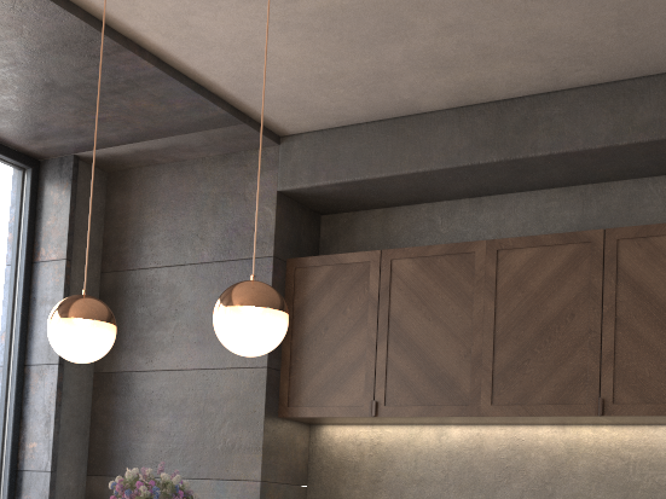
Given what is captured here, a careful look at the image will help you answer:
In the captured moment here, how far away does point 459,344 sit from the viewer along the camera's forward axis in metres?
5.26

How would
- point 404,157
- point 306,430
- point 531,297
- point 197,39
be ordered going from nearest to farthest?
point 197,39 → point 531,297 → point 404,157 → point 306,430

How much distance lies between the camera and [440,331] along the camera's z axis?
5321 millimetres

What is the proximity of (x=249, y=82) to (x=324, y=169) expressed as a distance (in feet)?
2.30

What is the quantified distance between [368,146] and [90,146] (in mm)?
1574

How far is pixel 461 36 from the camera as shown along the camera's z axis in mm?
4703

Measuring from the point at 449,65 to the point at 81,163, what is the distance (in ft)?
7.72

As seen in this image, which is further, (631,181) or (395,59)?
(631,181)

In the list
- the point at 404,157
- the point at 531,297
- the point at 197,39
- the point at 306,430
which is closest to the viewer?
the point at 197,39

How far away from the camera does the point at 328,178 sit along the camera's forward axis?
569 centimetres

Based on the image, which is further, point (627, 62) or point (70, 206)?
point (70, 206)

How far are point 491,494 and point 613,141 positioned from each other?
5.86 feet

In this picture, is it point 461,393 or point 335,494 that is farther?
point 335,494

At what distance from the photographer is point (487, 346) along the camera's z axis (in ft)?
17.0

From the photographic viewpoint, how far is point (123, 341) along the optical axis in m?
6.09

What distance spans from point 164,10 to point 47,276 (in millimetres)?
2072

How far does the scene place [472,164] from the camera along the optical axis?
5.32 m

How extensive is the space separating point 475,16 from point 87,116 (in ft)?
6.96

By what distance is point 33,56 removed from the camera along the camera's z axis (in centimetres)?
490

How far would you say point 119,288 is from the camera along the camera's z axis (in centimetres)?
620

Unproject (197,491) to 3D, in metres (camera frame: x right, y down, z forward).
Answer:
(-0.73, 1.29, 5.60)

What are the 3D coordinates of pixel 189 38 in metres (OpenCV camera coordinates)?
(-0.63, -0.90, 4.79)

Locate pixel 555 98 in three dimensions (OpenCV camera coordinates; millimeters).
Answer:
(1022, -681, 5193)
